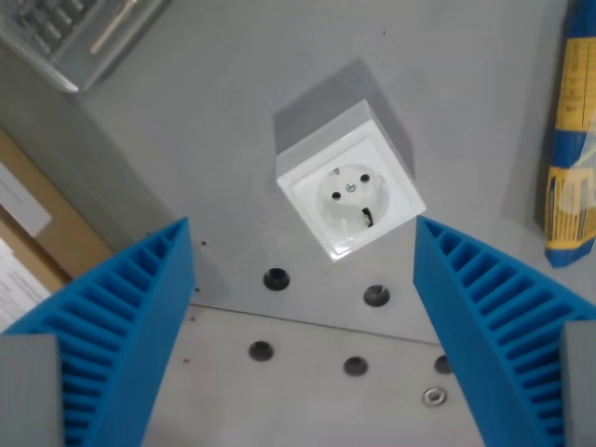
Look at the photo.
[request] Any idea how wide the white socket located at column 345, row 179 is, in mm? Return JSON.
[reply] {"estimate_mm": 63}
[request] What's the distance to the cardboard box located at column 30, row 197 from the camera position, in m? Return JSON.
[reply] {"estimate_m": 0.328}
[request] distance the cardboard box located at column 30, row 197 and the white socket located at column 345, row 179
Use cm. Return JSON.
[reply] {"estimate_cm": 18.2}
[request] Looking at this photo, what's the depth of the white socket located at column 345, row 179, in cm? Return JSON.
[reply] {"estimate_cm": 31.7}
